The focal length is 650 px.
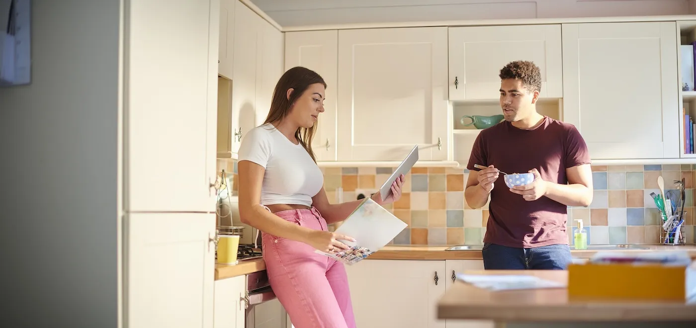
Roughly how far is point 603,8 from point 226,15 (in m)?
2.28

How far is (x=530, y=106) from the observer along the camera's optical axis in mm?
2746

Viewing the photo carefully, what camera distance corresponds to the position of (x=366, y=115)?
12.2ft

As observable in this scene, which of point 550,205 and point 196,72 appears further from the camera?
point 550,205

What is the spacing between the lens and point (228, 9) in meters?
2.99

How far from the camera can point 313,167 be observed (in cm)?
254

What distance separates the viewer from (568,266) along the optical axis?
1256 millimetres

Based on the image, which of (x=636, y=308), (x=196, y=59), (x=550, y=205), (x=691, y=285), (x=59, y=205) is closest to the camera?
(x=636, y=308)

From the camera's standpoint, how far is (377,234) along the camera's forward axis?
2215mm

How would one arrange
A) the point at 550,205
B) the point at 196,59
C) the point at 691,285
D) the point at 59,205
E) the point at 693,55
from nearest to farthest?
the point at 691,285
the point at 59,205
the point at 196,59
the point at 550,205
the point at 693,55

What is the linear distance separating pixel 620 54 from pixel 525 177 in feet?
5.08

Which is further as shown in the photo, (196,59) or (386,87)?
(386,87)

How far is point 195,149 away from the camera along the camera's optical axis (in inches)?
85.0

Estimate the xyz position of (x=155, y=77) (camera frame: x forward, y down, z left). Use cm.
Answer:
(189, -25, 56)

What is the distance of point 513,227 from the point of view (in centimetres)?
265

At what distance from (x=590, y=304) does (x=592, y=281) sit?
13 cm

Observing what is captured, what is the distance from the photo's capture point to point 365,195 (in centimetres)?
400

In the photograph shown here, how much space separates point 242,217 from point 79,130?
2.37 feet

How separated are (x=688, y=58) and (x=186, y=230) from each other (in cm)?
291

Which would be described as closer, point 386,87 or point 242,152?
point 242,152

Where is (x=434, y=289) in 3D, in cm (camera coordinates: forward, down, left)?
(334, 64, -44)

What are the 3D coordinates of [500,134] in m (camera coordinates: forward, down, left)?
(2.78, -0.12, -0.65)

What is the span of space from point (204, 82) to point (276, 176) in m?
0.42
